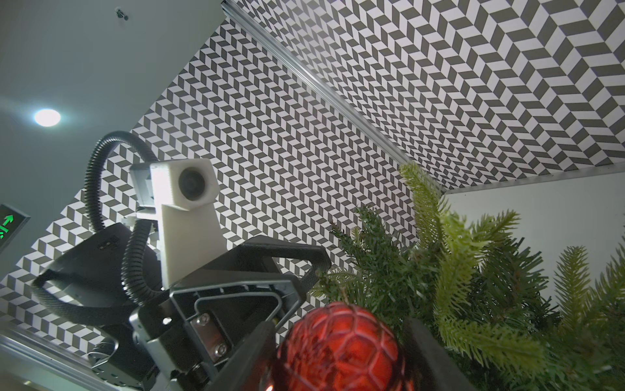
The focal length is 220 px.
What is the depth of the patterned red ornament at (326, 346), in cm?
7.4
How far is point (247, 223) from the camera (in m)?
0.71
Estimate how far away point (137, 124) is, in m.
0.65
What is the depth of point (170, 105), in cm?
66.6
